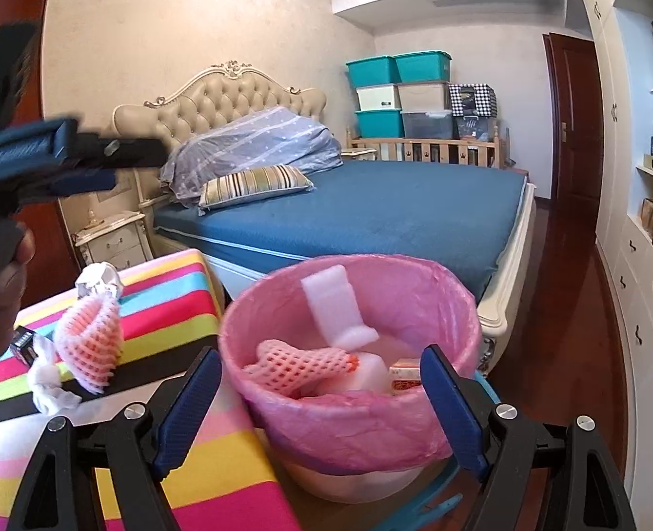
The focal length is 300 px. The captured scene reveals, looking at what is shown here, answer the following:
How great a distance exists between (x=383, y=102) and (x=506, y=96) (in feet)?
5.141

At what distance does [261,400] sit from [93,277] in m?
0.332

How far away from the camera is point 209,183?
1.405m

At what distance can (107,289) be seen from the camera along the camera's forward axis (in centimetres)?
35.3

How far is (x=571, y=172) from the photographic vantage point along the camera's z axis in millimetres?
2411

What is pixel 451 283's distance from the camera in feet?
0.919

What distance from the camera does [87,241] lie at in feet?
4.176

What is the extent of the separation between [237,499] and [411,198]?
1.148 metres

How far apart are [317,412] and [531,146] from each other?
154.29 inches

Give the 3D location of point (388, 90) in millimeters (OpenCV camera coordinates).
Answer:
(687, -1935, 2874)

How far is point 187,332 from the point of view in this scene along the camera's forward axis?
0.967 ft

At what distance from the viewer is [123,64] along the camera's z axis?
4.593 ft

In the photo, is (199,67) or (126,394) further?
(199,67)

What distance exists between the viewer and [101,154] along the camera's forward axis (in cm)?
10.0

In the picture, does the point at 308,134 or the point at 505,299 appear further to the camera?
the point at 308,134

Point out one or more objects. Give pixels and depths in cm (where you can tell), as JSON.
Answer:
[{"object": "crumpled paper", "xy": [97, 279], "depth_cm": 33.5}, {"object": "pink bin", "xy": [349, 419], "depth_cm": 16.0}, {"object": "white tissue", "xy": [49, 385]}, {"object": "striped counter", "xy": [203, 293], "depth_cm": 37.1}, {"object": "pink foam net", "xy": [88, 341]}]

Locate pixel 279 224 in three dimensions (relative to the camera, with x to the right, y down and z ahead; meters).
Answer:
(-0.161, -0.141, 1.016)

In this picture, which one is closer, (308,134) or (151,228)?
(151,228)
